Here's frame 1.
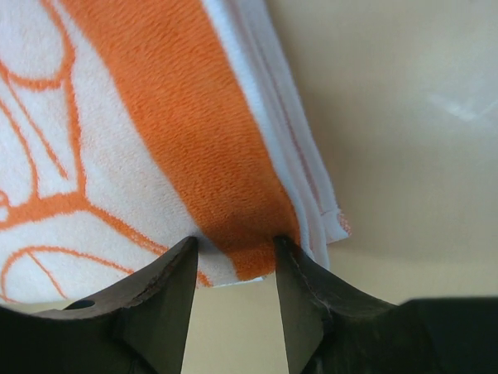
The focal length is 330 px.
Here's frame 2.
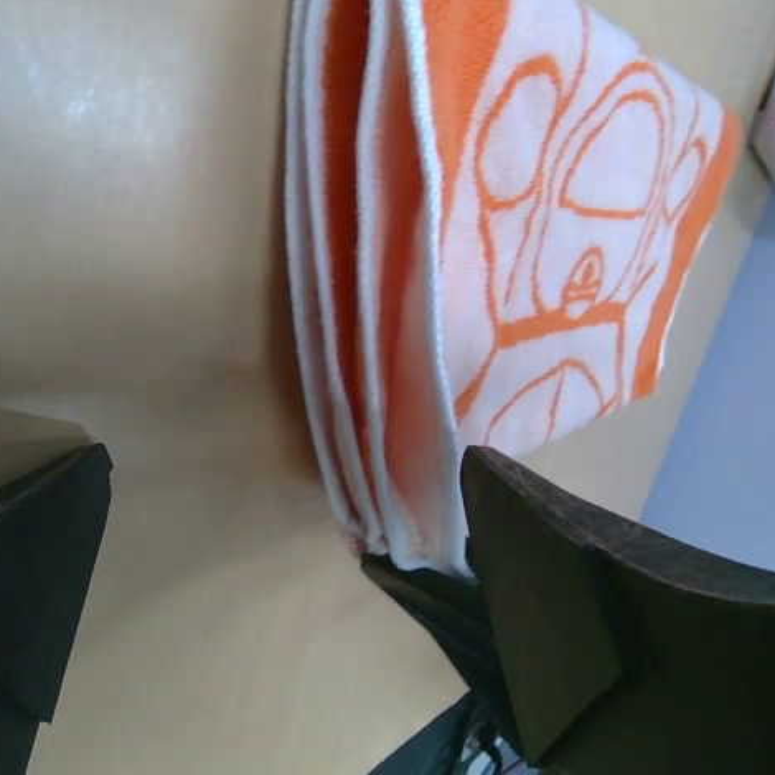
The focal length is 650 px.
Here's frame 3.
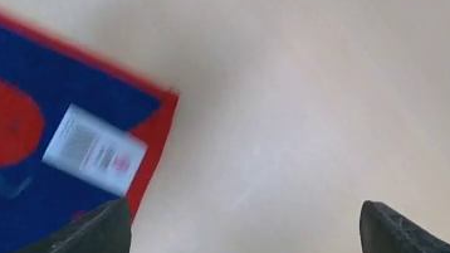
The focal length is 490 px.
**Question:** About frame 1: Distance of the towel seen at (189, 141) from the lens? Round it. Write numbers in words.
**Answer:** Five inches

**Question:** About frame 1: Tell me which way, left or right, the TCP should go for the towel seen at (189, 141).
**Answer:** Left

